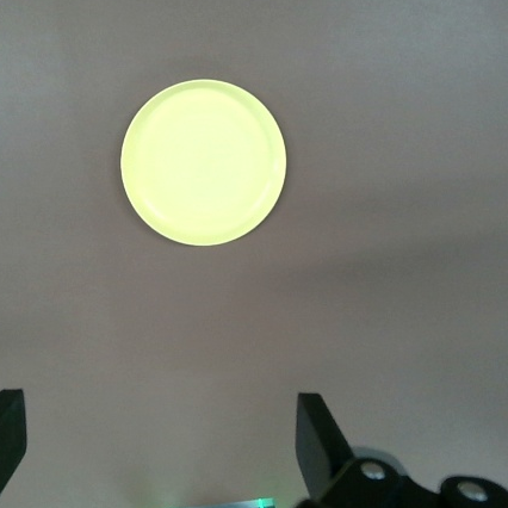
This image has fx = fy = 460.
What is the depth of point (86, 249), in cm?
55.1
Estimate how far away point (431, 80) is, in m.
0.512
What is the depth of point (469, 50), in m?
0.505
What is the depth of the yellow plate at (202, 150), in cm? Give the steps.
True size ≈ 18.4 cm
Opposite edges: (203, 80), (203, 245)
Size in pixels = 245 - 80 = 165 px
Distance = focal length * true size / size in pixels = 460 * 18.4 / 165 = 51.3 cm
